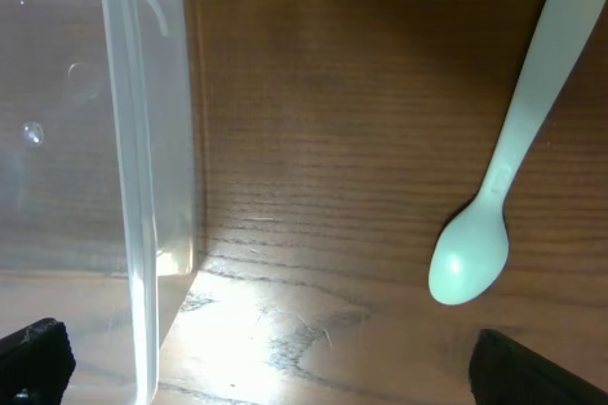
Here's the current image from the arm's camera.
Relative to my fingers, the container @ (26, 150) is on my left.
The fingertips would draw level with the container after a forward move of 141 mm.
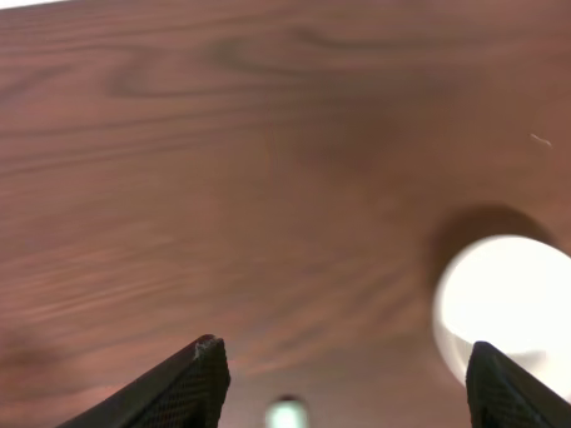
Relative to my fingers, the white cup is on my right.
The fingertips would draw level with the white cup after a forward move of 207 mm.
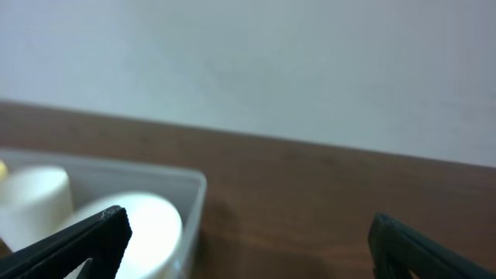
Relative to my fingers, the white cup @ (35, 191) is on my left.
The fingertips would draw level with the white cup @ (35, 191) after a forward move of 152 mm.
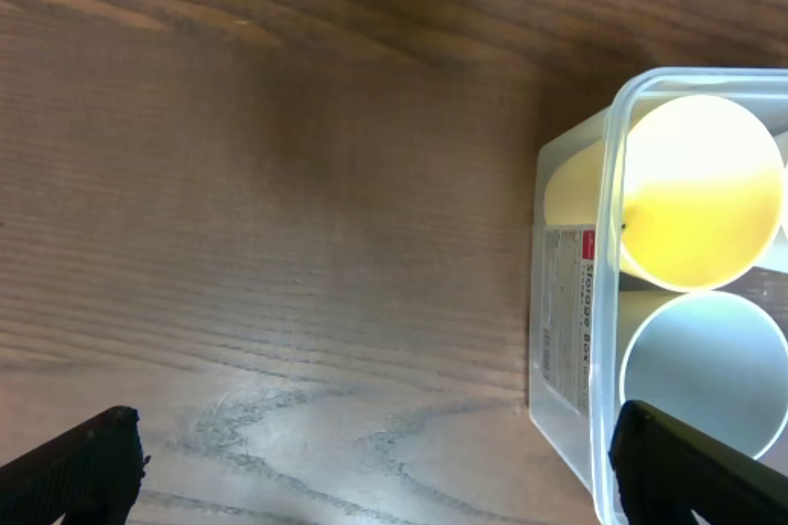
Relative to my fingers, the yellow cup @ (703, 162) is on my right.
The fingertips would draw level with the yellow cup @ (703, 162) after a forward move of 147 mm.
